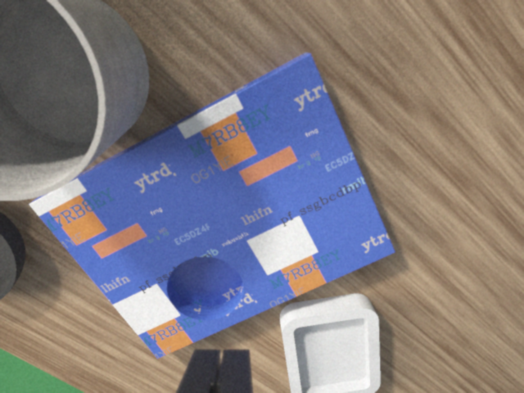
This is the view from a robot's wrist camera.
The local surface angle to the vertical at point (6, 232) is 5°.
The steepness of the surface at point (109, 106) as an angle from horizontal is 90°.
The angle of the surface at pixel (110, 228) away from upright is 90°.
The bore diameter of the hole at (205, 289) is 4.5 centimetres.
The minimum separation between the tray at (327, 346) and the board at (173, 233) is 1.5 centimetres.
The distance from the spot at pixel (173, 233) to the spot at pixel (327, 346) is 13.2 centimetres.
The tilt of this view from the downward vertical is 22°.
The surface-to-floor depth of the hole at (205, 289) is 1.3 centimetres.
